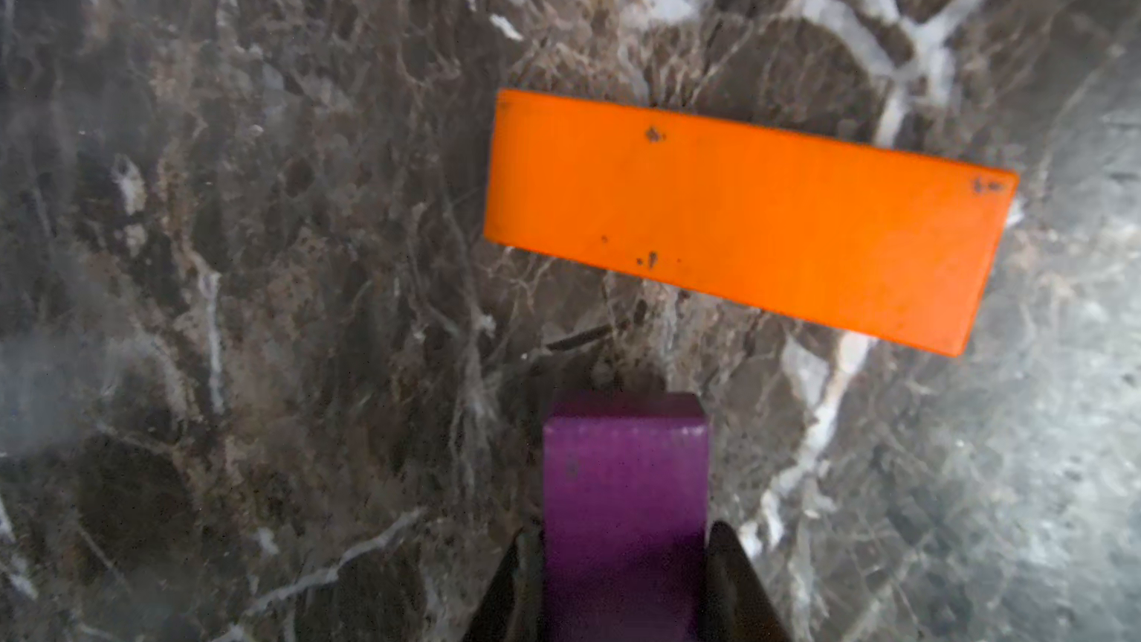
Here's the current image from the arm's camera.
The estimated length of the orange block at (811, 228) is 8.7 centimetres.
The camera's distance to the purple block at (627, 448) comes out to 8.4 centimetres.
